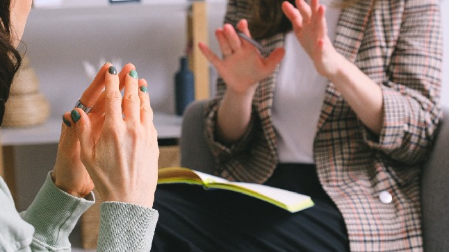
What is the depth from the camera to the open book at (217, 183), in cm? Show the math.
Edge pixels: (158, 173), (312, 206)
True size parallel to the image plane ≈ 31.2 cm
Apparent size = √((312 − 158)² + (206 − 173)²) = 157 px
Focal length ≈ 580 px
Distance from the camera = focal length × true size / apparent size = 580 × 31.2 / 157 = 115.3 cm
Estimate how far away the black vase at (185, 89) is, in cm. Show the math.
Edge pixels: (180, 57), (182, 114)
True size parallel to the image plane ≈ 22.6 cm
Apparent size = √((182 − 180)² + (114 − 57)²) = 57 px
Distance from the camera = focal length × true size / apparent size = 580 × 22.6 / 57 = 230.0 cm
